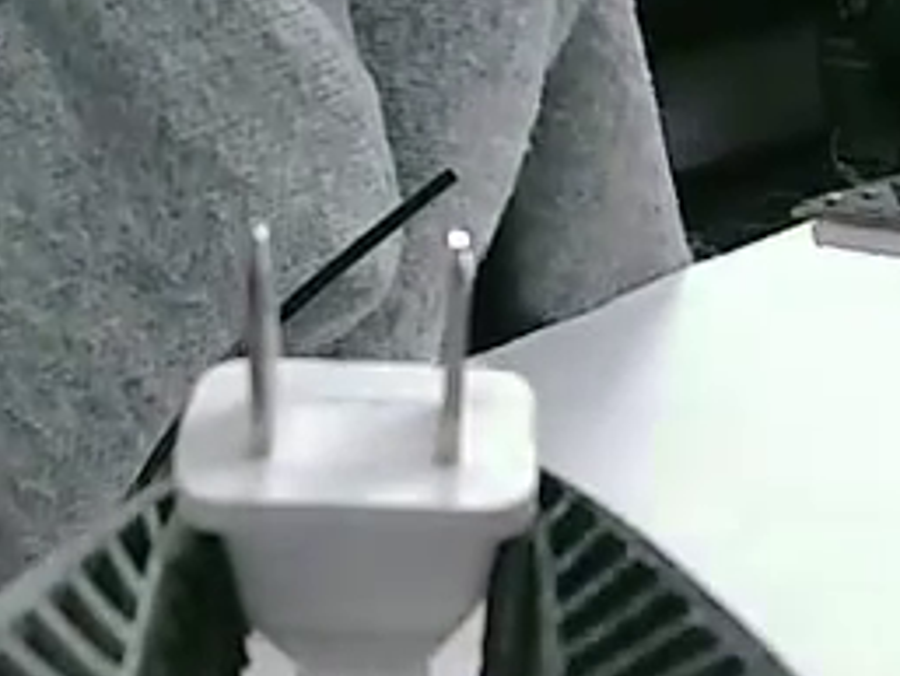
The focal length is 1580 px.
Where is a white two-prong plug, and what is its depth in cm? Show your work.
Pixel: (362, 485)
Edge pixels: (179, 442), (490, 559)
Span in the image = sqrt((490 - 179)^2 + (559 - 442)^2) = 332 px
Actual span: about 2.5 cm
Depth = focal length * actual span / span in the image = 1580 * 2.5 / 332 = 11.9 cm
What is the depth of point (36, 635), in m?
0.101
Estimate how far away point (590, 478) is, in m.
0.484
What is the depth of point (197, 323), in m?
0.371
